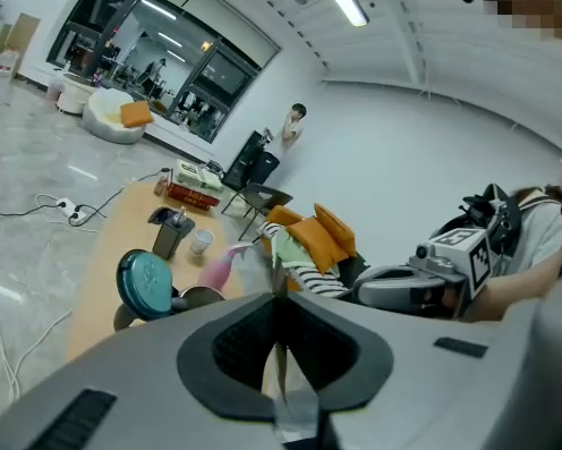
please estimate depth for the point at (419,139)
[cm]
about 141.3 cm
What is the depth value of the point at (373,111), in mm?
about 1853 mm
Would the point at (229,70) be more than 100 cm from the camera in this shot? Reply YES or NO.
YES
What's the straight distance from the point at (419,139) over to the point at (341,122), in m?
about 1.150 m
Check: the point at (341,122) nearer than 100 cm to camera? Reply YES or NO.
NO
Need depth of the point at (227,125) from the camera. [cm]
about 259.6 cm
